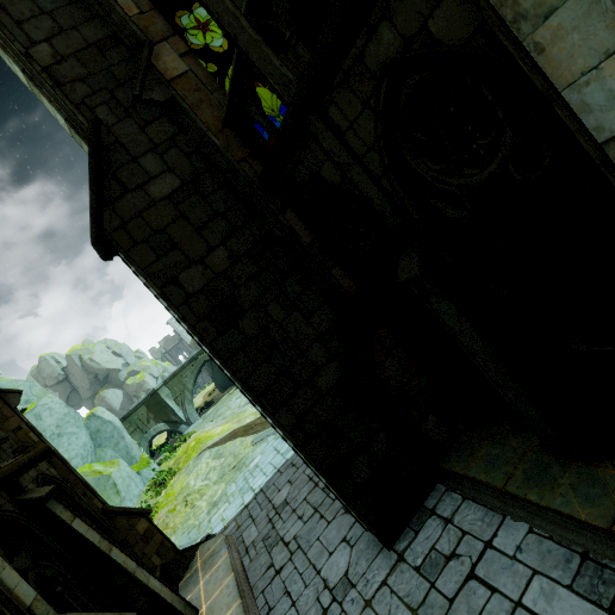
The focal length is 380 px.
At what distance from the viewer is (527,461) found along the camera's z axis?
6229mm

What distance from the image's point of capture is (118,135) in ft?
21.8

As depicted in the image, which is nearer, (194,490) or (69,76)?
(69,76)

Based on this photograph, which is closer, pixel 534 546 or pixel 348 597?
pixel 534 546

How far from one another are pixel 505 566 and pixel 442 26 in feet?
21.8

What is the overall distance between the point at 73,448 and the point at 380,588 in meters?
20.6

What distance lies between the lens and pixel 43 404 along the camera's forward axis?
21308mm

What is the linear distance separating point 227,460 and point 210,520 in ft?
12.5

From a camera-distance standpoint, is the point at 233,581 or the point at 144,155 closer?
the point at 144,155

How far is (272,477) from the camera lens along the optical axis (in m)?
13.5

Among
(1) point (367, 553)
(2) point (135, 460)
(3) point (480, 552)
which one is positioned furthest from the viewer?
(2) point (135, 460)

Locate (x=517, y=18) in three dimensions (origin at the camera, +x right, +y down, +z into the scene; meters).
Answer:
(1.37, -1.89, 2.42)

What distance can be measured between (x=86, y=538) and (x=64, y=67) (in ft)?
30.8

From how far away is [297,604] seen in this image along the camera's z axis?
7.78m

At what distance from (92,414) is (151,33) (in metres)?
22.4

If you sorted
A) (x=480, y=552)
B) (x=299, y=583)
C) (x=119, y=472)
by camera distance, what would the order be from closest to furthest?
(x=480, y=552) < (x=299, y=583) < (x=119, y=472)

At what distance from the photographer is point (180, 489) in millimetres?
18506

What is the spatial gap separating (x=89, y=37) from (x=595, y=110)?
814 cm

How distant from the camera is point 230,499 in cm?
1460

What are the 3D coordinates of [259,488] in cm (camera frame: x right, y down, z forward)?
(-171, 627, 1361)

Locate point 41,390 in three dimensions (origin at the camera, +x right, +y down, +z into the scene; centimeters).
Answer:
(-1656, 507, 2371)

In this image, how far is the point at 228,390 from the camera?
122ft

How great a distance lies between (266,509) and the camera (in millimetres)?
11923
